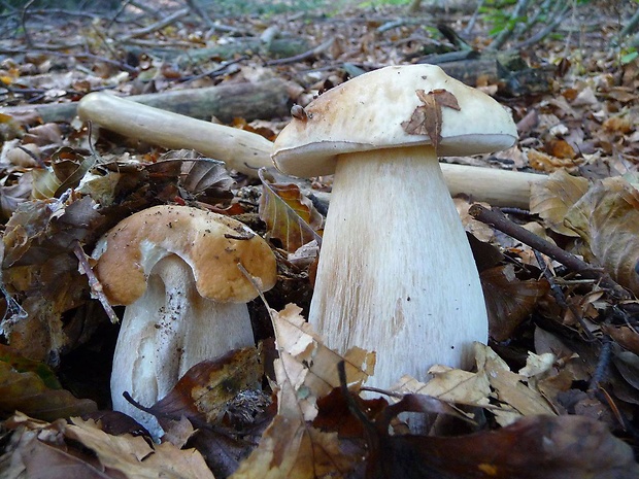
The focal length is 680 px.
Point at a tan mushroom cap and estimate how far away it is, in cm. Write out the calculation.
Pixel: (385, 116)
Endpoints: (280, 133), (503, 108)
Size in the image = √((503 − 280)² + (133 − 108)²) = 224 px
Actual size ≈ 9.5 cm
Distance from the camera = focal length × actual size / size in the image = 680 × 9.5 / 224 = 28.8 cm
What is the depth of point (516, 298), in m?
0.37
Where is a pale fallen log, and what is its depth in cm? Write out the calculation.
Pixel: (260, 150)
Endpoints: (78, 109), (528, 192)
Size in the image = √((528 − 78)² + (192 − 109)²) = 458 px
Actual size ≈ 38.6 cm
Distance from the camera = focal length × actual size / size in the image = 680 × 38.6 / 458 = 57.3 cm
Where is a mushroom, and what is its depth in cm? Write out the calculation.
Pixel: (396, 213)
Endpoints: (390, 68), (402, 371)
Size in the image = √((402 − 390)² + (371 − 68)²) = 303 px
Actual size ≈ 13.8 cm
Distance from the camera = focal length × actual size / size in the image = 680 × 13.8 / 303 = 31.0 cm
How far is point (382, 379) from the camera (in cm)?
30.5
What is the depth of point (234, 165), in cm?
57.5
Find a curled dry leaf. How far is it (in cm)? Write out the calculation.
Pixel: (486, 386)
Endpoints: (402, 378), (544, 399)
Size in the image = √((544 − 402)² + (399 − 378)²) = 144 px
Actual size ≈ 6.0 cm
Distance from the camera = focal length × actual size / size in the image = 680 × 6.0 / 144 = 28.3 cm
